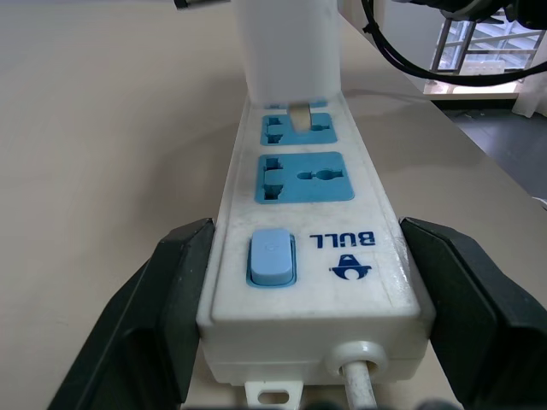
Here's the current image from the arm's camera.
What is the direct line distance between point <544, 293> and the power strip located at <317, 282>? About 10.4 cm.
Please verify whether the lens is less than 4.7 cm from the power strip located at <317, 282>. No.
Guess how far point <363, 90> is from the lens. About 29.6 cm.
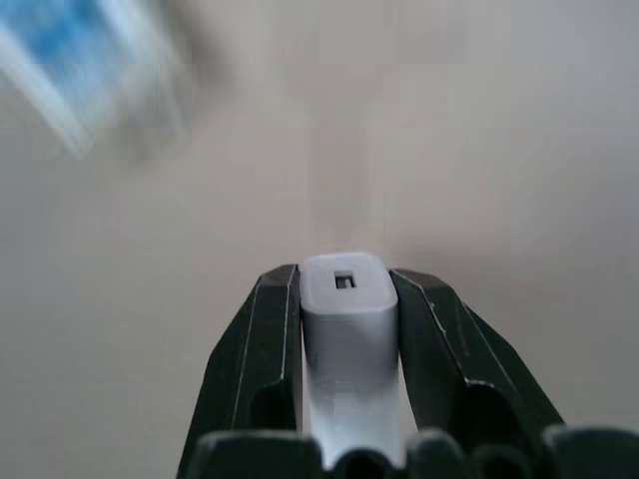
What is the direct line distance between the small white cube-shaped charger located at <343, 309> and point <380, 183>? About 10.8 cm.
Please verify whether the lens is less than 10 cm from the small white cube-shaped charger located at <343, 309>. Yes.
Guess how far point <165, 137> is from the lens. About 17.4 cm.
